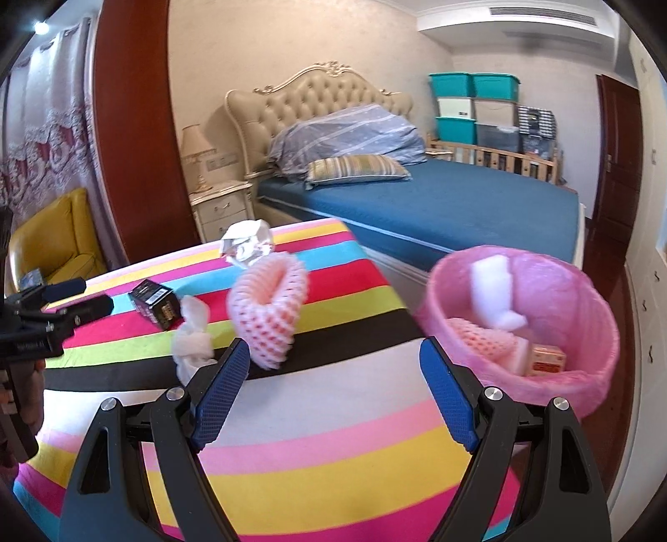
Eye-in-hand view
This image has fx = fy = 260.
Prompt: For this image, is the striped worktop seen at column 317, row 400 less than 7.7 cm away from the camera?
Response: No.

Prompt: Estimate the distance from the camera to the spot at pixel column 383, row 253. Answer in a sentence.
Response: Along the camera's viewing axis, the spot at pixel column 383, row 253 is 97.8 cm out.

Prompt: Find the depth of the spot at pixel column 233, row 459. Answer in a sentence.
Response: Seen from the camera, the spot at pixel column 233, row 459 lies at a depth of 13.4 cm.

Prompt: How much farther from the viewer is the spot at pixel column 406, row 196 than the spot at pixel column 200, row 304? Answer in a sentence.
Response: How much farther the spot at pixel column 406, row 196 is than the spot at pixel column 200, row 304 from the camera: 80.9 cm.

Prompt: More than 420 cm between the camera and the spot at pixel column 546, row 179?
Response: No.

Prompt: Estimate the distance from the camera to the spot at pixel column 301, row 103. Answer in a sentence.
Response: The z-distance from the camera to the spot at pixel column 301, row 103 is 178.2 cm.

Prompt: From the camera, how far is the spot at pixel column 168, row 198? Answer in a sentence.
Response: From the viewpoint of this photo, the spot at pixel column 168, row 198 is 65.9 cm away.

